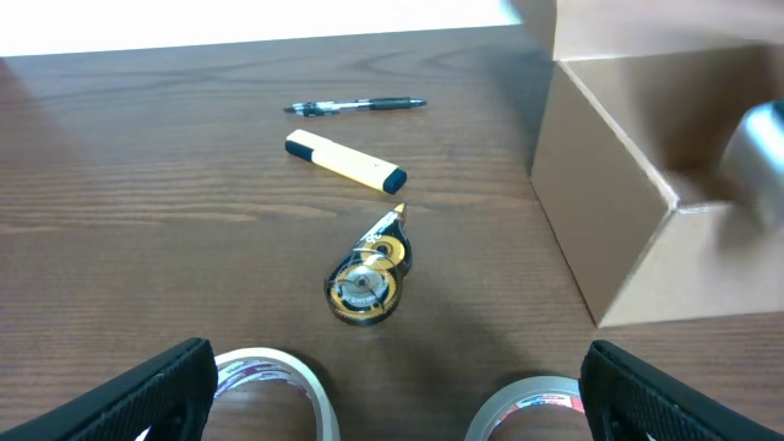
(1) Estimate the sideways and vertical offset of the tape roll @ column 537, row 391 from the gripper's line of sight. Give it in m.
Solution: right by 0.073 / down by 0.094
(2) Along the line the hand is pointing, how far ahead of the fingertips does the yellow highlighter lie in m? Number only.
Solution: 0.231
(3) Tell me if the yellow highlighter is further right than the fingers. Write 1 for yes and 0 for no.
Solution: 0
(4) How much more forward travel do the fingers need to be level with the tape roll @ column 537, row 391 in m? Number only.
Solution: 0.072
